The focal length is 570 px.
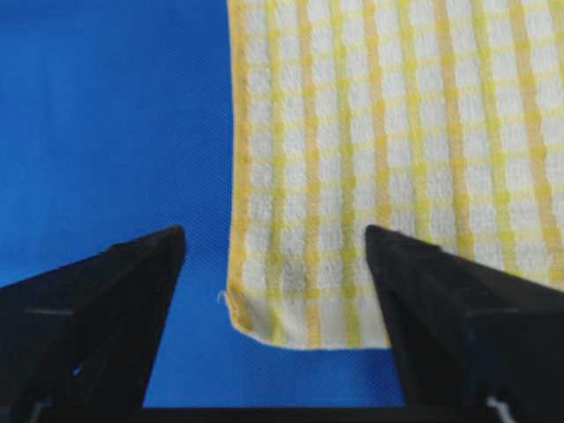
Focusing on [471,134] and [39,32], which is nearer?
[471,134]

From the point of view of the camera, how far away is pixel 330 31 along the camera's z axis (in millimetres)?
221

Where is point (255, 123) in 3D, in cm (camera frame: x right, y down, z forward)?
(-0.9, -3.7, 22.0)

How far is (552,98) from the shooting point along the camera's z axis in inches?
7.62

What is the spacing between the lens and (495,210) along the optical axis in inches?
7.51

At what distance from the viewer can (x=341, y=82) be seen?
0.707ft

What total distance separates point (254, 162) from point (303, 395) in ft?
0.282

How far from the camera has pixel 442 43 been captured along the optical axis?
20.6cm

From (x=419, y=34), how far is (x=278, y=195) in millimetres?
78

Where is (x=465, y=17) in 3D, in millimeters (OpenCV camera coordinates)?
(68, -73, 206)

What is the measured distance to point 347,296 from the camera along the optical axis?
19.6 cm

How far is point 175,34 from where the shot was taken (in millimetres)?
241

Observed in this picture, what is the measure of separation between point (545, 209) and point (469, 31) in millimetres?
69

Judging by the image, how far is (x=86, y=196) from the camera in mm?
236

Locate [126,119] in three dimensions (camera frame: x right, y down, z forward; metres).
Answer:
(-0.063, -0.042, 0.239)

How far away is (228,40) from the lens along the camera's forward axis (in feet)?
0.766

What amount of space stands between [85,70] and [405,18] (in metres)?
0.137

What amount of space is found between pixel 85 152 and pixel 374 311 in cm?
13.7

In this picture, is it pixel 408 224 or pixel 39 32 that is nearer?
pixel 408 224

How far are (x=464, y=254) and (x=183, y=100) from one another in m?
0.125
